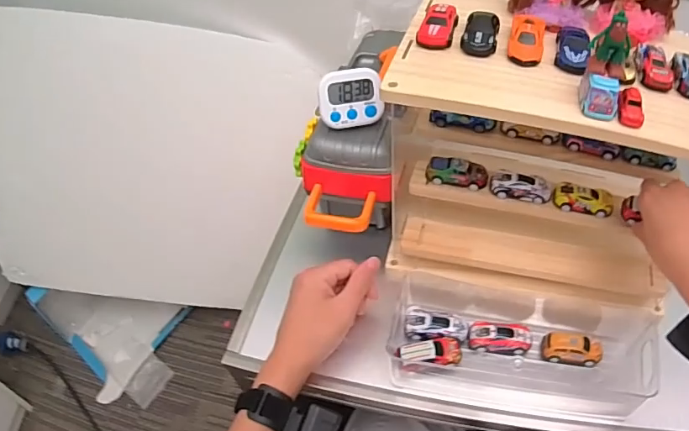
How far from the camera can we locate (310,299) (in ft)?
1.58

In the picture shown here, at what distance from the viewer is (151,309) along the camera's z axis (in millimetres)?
1312

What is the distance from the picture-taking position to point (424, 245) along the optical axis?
53.7cm

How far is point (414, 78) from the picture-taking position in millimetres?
400

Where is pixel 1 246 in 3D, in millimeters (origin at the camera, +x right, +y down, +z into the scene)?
(-885, 60, 1104)

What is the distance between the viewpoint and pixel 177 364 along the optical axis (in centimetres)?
122.4

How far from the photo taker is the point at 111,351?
1.23 m

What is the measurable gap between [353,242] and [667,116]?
0.36 m

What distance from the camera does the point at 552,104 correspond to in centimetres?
36.9

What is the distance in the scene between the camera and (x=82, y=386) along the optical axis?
1195mm

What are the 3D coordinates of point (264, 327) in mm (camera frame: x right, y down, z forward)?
(-88, 117, 542)

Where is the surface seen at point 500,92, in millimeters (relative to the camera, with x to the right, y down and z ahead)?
(119, -97, 382)

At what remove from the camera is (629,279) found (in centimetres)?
48.4
